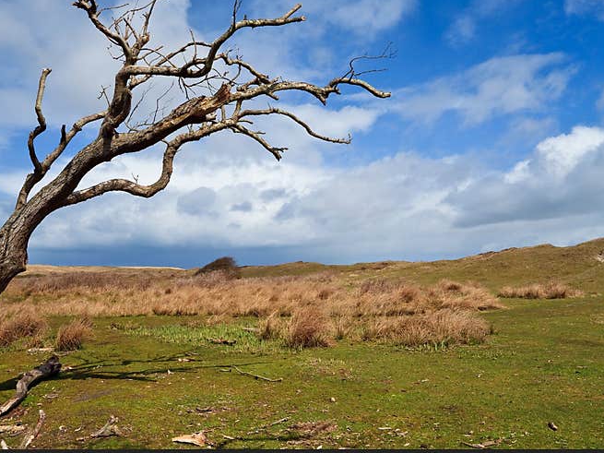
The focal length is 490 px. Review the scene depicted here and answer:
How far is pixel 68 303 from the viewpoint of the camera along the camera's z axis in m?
22.5

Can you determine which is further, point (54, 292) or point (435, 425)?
point (54, 292)

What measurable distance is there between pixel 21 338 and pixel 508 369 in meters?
12.6

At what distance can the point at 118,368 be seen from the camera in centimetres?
989

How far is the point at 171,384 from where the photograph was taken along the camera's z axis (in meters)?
8.49

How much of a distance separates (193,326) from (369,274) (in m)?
33.5

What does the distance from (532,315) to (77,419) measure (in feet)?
52.9

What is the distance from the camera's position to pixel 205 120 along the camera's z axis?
867 centimetres

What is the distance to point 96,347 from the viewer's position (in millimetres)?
12602

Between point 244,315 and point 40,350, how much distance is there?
388 inches

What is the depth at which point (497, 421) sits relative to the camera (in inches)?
244

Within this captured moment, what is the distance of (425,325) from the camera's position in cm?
1323

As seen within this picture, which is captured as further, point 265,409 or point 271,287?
point 271,287

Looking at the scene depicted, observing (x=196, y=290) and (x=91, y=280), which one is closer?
(x=196, y=290)

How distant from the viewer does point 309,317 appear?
13.2 meters

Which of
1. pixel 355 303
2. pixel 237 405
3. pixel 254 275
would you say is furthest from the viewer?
pixel 254 275

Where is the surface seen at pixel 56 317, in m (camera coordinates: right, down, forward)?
(-9.96, 3.71, 19.20)

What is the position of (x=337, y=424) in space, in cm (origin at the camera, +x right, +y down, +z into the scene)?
(43, 243, 610)

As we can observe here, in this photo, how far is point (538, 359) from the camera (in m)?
10.2

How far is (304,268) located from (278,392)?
5376cm

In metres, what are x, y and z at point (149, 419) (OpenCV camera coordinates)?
(-2.00, 2.52, 6.33)

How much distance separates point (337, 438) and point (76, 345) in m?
9.08

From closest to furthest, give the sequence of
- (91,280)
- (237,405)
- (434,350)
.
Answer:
1. (237,405)
2. (434,350)
3. (91,280)
